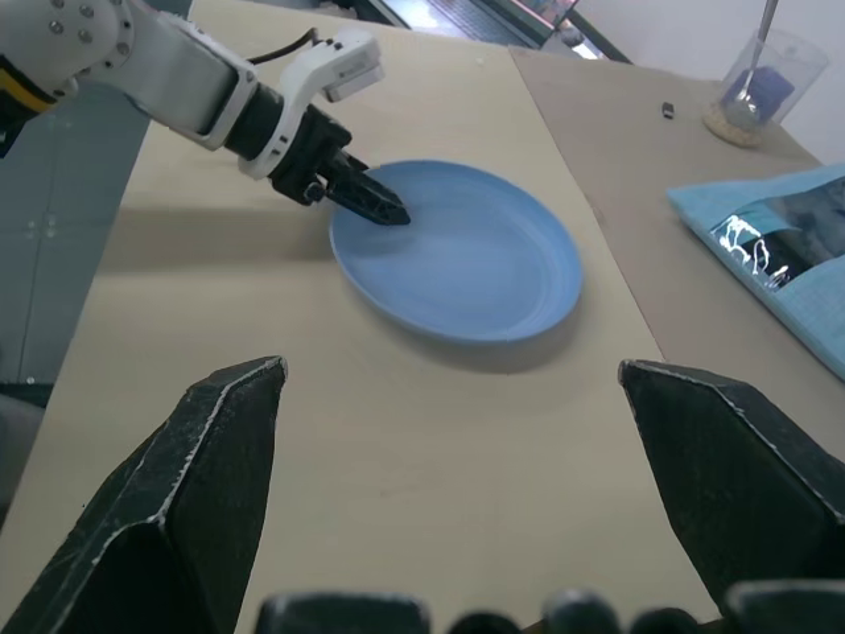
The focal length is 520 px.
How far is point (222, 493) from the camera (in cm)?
6.9
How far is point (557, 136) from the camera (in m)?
0.578
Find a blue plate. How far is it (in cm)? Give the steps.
Location: (464, 258)
Endpoints: (339, 207), (577, 299)
Apparent span = sqrt((577 - 339)**2 + (299 - 207)**2) = 255 px
True span ~ 18.7 cm
Distance = focal length * true span / apparent span = 520 * 18.7 / 255 = 38.1 cm
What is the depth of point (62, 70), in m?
0.257
